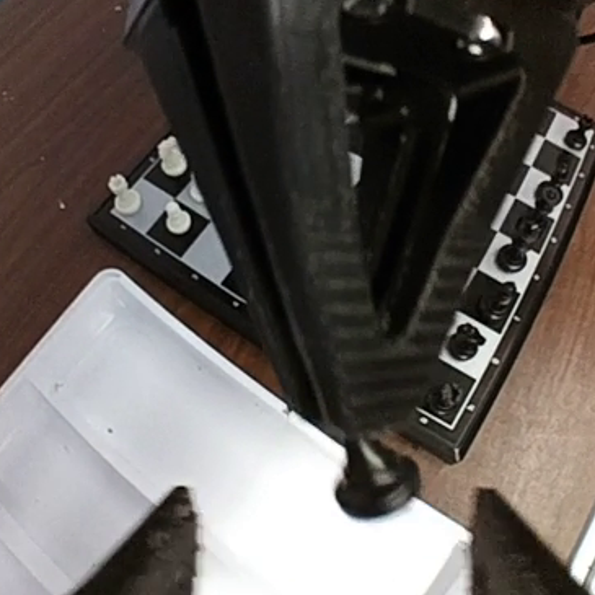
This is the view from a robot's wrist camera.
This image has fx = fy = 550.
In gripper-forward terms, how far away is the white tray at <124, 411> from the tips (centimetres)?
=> 16.5
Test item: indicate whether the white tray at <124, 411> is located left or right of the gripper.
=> left
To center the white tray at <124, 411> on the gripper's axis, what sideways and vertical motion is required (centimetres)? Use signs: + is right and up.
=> -12.4, -13.3
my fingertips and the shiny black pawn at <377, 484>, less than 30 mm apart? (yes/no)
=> Yes
